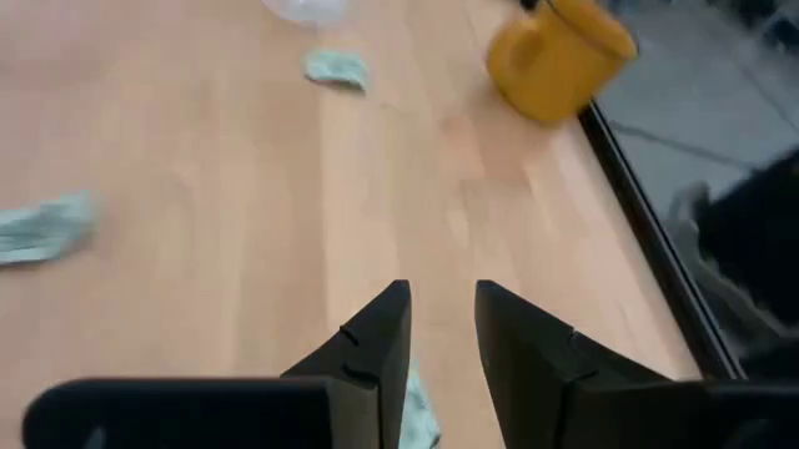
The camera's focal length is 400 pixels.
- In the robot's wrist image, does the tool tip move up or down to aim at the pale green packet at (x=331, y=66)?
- up
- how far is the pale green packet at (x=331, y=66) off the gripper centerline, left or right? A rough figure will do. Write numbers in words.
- seven centimetres left
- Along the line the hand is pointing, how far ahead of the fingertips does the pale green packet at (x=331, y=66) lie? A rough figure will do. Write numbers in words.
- twenty-six centimetres
